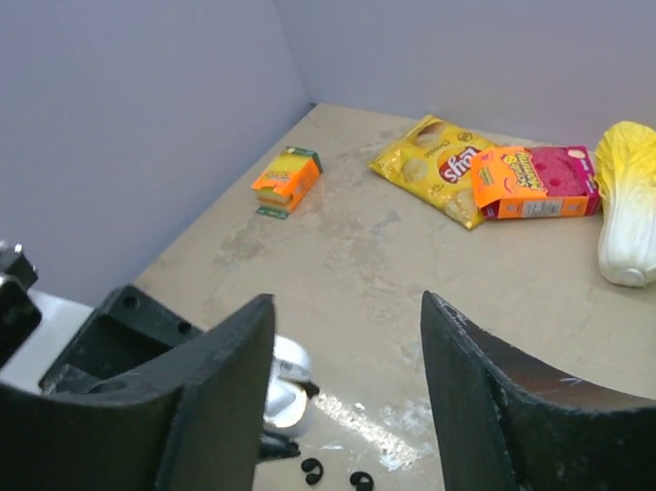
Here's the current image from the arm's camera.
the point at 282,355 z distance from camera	211 millimetres
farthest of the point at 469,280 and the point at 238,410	the point at 469,280
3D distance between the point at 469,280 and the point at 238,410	540 millimetres
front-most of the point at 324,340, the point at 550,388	the point at 550,388
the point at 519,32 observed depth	630 millimetres
